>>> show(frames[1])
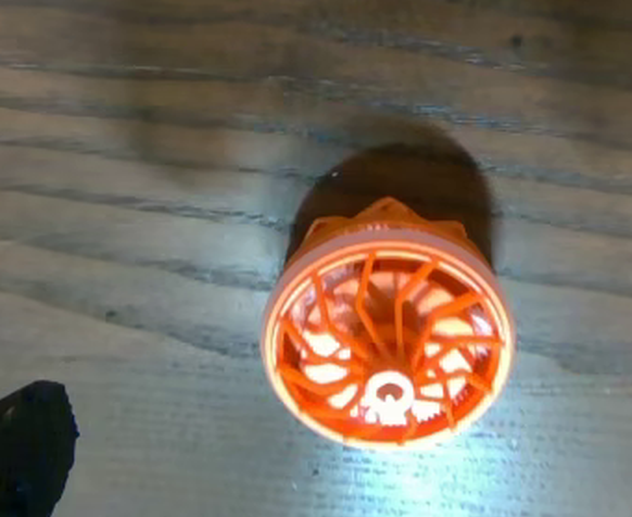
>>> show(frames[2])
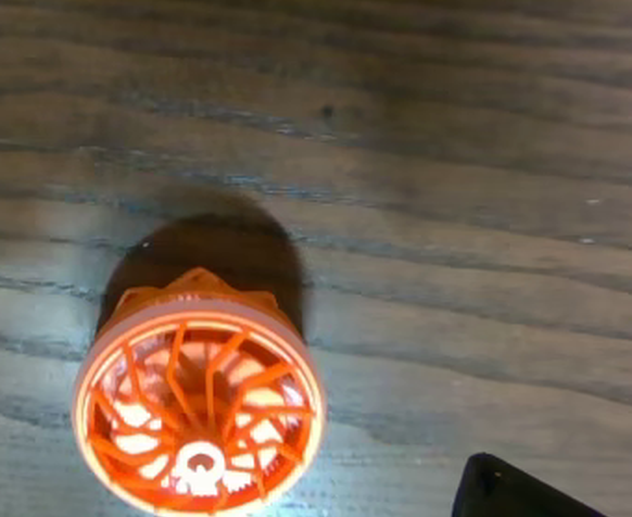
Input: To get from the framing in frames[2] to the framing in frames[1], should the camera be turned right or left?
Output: Left
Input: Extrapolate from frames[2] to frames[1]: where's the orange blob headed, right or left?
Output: Right
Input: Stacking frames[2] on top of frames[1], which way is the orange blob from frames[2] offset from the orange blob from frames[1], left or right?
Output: Left
